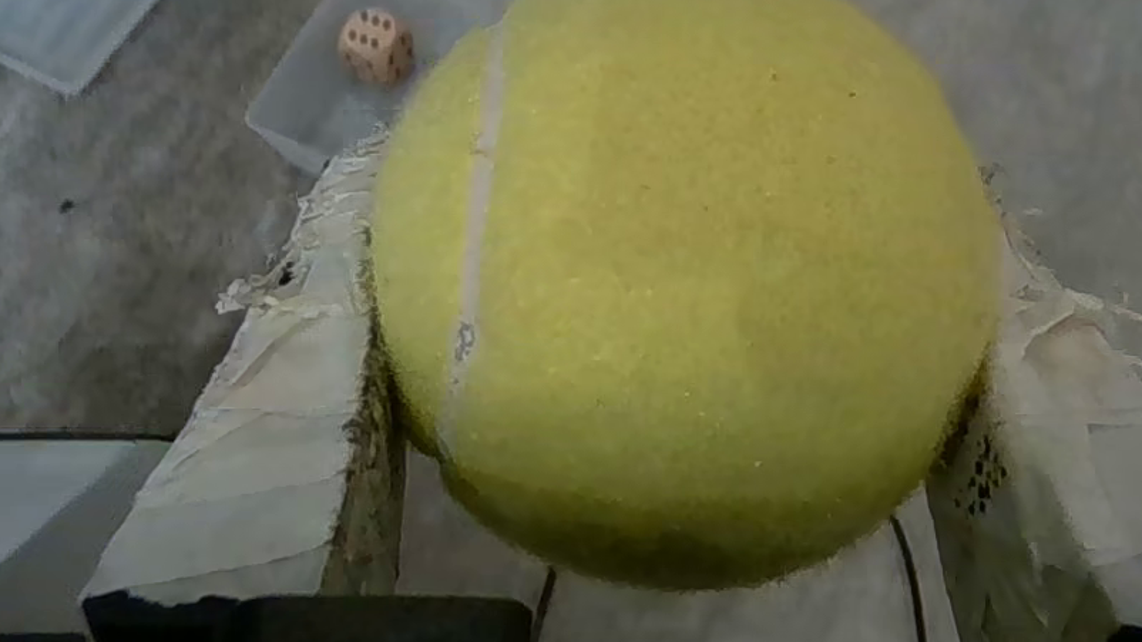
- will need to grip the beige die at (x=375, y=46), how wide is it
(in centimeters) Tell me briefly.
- The beige die at (x=375, y=46) has a width of 6.3 cm.
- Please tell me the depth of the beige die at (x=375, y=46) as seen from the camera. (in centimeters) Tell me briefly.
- The camera is separated from the beige die at (x=375, y=46) by 78.0 cm.
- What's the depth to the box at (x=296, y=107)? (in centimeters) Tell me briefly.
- Measured from the camera, the box at (x=296, y=107) is 81.6 cm away.
